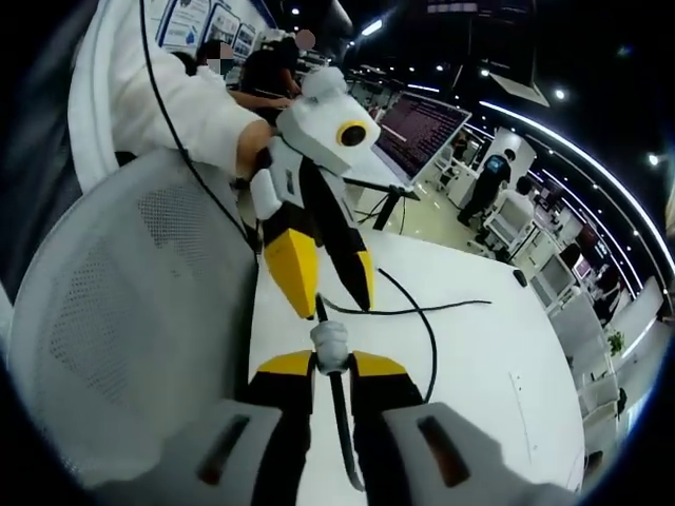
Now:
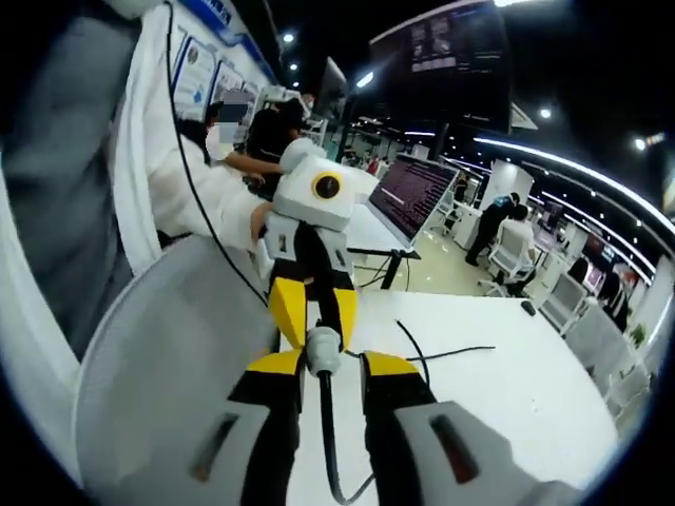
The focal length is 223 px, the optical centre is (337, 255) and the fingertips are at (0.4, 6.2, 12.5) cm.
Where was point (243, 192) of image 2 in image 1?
[229, 102]
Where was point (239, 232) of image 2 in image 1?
[222, 149]
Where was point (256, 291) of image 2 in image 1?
[231, 216]
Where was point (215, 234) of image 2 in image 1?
[184, 148]
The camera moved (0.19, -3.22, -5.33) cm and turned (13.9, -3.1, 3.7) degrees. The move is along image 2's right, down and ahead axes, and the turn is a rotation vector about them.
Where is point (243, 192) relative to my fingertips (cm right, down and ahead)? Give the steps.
In image 1: (229, 102)
Lens distortion: too large to triangulate
Estimated depth ~ 26.7 cm
Right of the camera ~ -12.5 cm
Down from the camera ~ -8.3 cm
From the fingertips = (right, down, depth) - fingertips = (-12.5, -8.3, 26.7) - (0.4, 6.2, 12.5) = (-12.9, -14.5, 14.2) cm
Between the fingers? no
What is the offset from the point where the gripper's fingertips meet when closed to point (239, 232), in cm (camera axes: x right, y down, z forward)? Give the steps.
In image 1: (222, 149)
Lens distortion: too large to triangulate
Estimated depth ~ 25.8 cm
Right of the camera ~ -12.2 cm
Down from the camera ~ -2.9 cm
From the fingertips = (right, down, depth) - fingertips = (-12.2, -2.9, 25.8) - (0.4, 6.2, 12.5) = (-12.6, -9.1, 13.3) cm
Between the fingers? no
